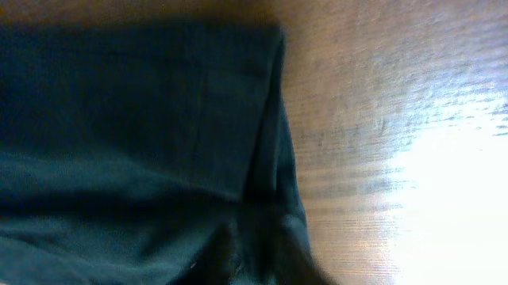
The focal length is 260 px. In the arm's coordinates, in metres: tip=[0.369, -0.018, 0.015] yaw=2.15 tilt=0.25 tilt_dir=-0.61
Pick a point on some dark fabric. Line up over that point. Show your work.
Dark fabric: pixel (145, 138)
Spot straight below the gripper: (259, 208)
Offset right in the image ≈ -0.049 m
Offset up in the image ≈ 0.025 m
Image right, in the arm's axes = (cos(yaw), sin(yaw)) = (cos(2.15), sin(2.15)) = (-0.547, 0.837)
Image up, in the arm's axes = (-sin(yaw), cos(yaw)) = (-0.837, -0.547)
Move = offset right × image right + offset up × image up = -0.049 × (-0.547, 0.837) + 0.025 × (-0.837, -0.547) = (0.006, -0.055) m
New position = tip + move = (0.369, -0.018) + (0.006, -0.055) = (0.375, -0.073) m
Distance to move = √(0.006² + (-0.055)²) = 0.055 m
Lined up to begin with (within 0.02 m)? 0.055 ≥ 0.02, so no
